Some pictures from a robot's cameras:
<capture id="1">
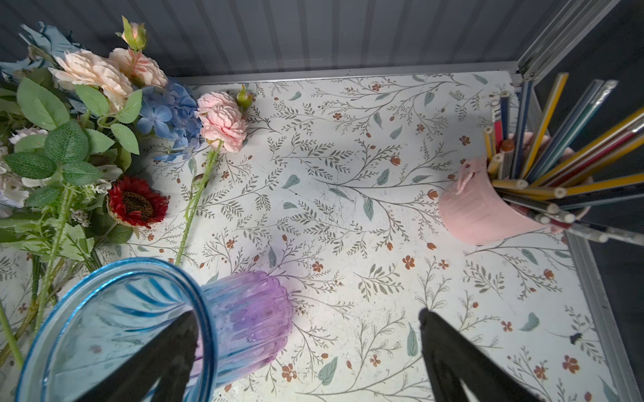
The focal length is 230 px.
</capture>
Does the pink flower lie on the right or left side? Left
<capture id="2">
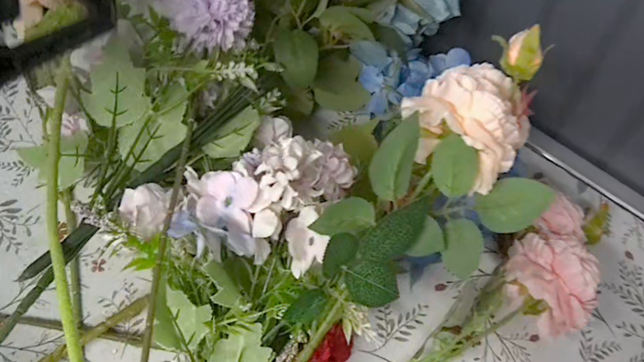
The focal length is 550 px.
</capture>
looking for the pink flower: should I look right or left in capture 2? Right
